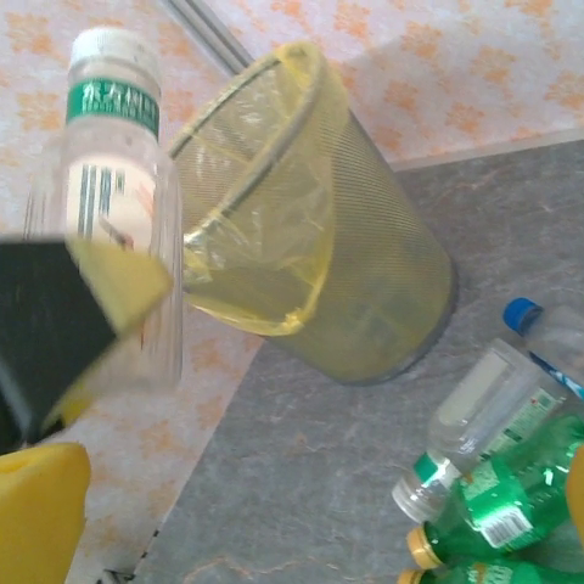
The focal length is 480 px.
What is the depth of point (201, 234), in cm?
33.8
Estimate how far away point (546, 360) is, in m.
0.372
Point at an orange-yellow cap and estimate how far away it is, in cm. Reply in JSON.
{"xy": [419, 546], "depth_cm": 35.6}
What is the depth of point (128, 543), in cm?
67.8
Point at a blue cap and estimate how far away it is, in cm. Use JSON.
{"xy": [520, 315], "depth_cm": 41.8}
